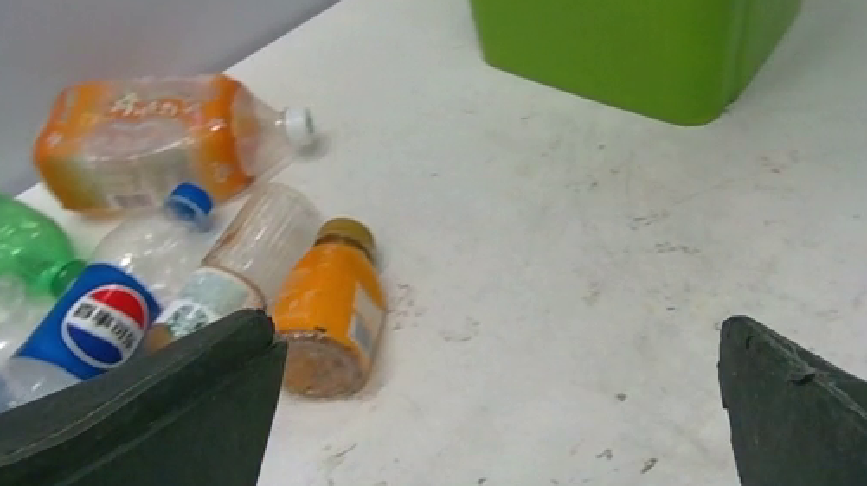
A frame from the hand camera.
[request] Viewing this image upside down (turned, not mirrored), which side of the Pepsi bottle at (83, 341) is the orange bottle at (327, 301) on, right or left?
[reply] Left.
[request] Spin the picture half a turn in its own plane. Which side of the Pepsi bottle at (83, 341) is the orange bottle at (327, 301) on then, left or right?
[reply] Left.
